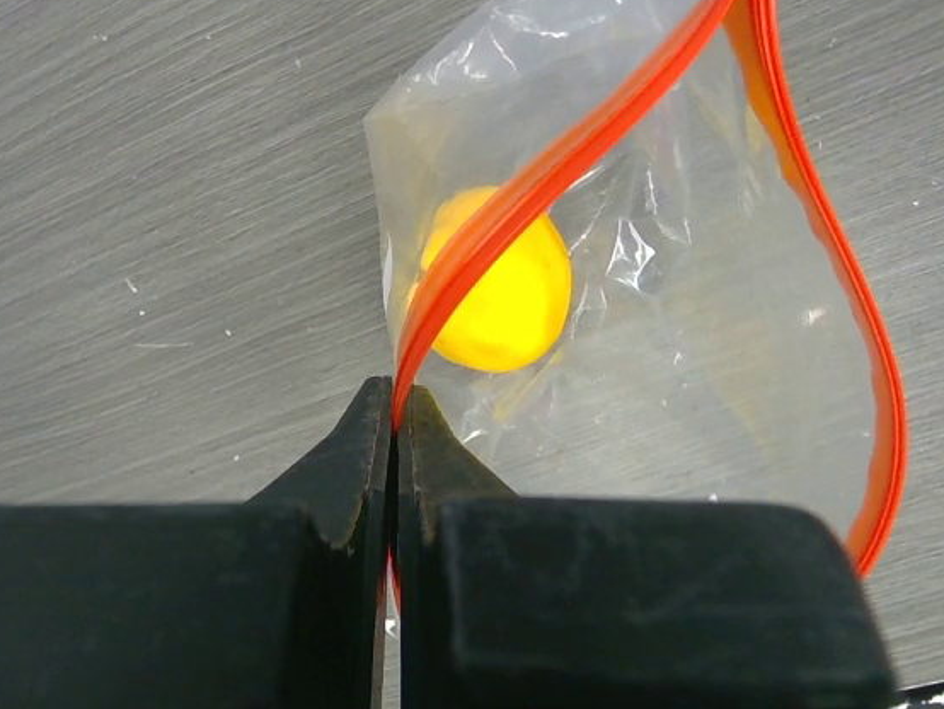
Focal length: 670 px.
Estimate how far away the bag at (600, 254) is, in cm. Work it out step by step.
Actual size: about 22.6 cm
Endpoints: (384, 275), (841, 231)
Size in the image = sqrt((841 - 384)^2 + (275 - 231)^2) = 459 px
Distance from the camera = focal length * actual size / size in the image = 670 * 22.6 / 459 = 33.0 cm
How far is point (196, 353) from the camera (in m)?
0.388
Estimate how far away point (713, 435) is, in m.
0.337
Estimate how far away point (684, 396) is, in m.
0.339
